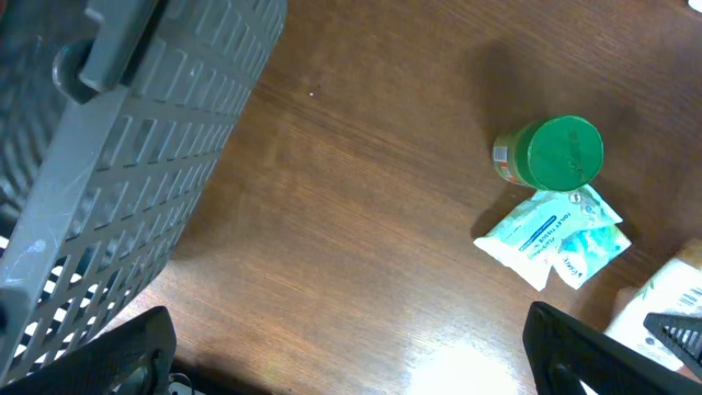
The grey slotted basket near (139, 138), left or right of the fingertips, and how much, in inches? Answer in JSON. Use signs: + is right. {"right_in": -4.3}
In the tool frame, what's the up-or-down component of the offset to the grey slotted basket near (139, 138) from the tool axis, in inches? Answer in JSON. Count up as positive. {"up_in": 0.8}
Camera distance of the grey slotted basket near (139, 138), in inches? Answer in JSON. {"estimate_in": 7.1}
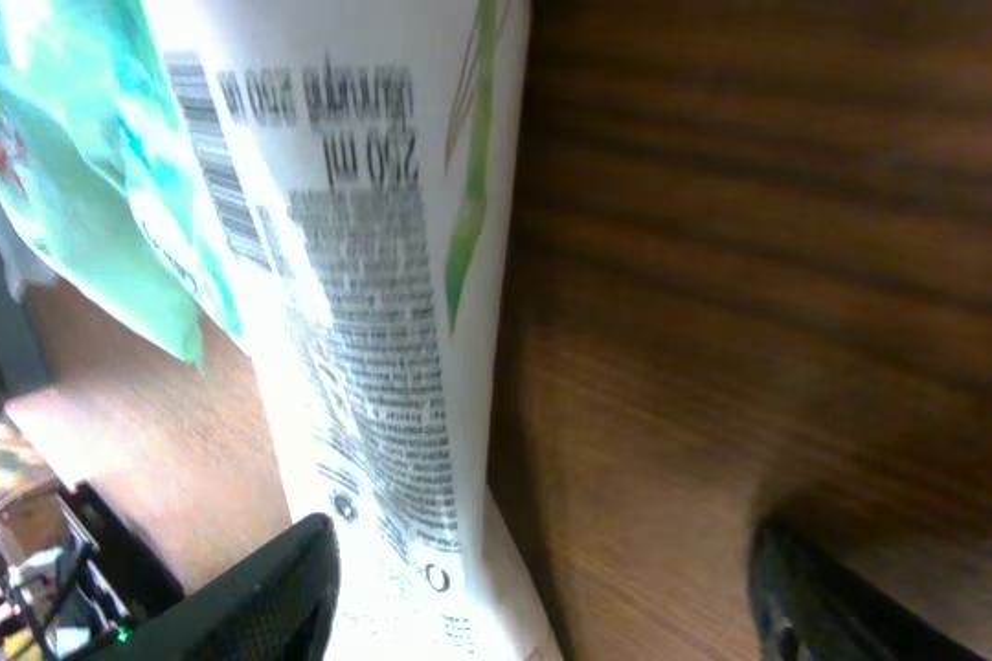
The barcode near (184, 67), left or right of the fingertips, and how much, in inches? Answer in JSON. Use signs: + is right. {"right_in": -1.5}
In the tool frame, what's the up-or-down component of the offset to the barcode from the tool axis, in inches? Answer in JSON. Count up as positive. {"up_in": 2.8}
Camera distance of the barcode, in inches? Answer in JSON. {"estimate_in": 2.6}
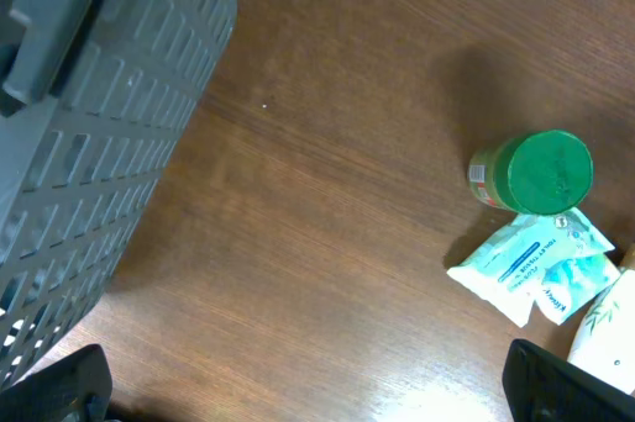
The grey slotted basket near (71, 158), left or right of the fingertips, and how much, in inches? Answer in JSON. Positive means right. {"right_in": -4.3}
In the tool frame, what's the up-or-down component of the offset to the grey slotted basket from the tool axis, in inches? Answer in JSON. Count up as positive. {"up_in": 0.7}
Camera distance of the grey slotted basket, in inches? Answer in JSON. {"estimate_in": 7.2}
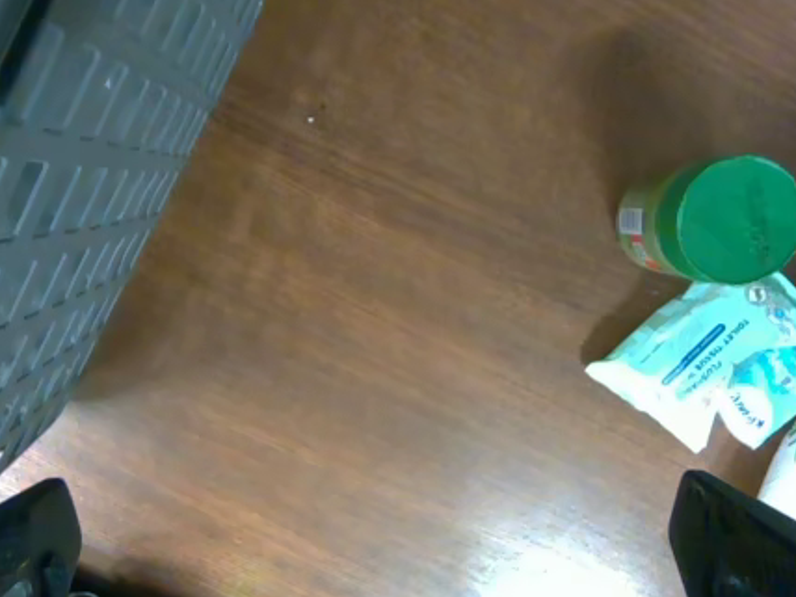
The jar near (709, 222), left or right of the fingertips, and how much, in inches? Answer in JSON. Positive means right. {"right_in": 6.6}
In the tool frame, what's the up-or-down component of the offset to the grey slotted basket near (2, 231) from the tool axis, in inches? Answer in JSON. Use signs: + is up. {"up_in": 0.4}
Camera distance of the jar near (709, 222), in inches? Answer in JSON. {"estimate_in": 12.0}
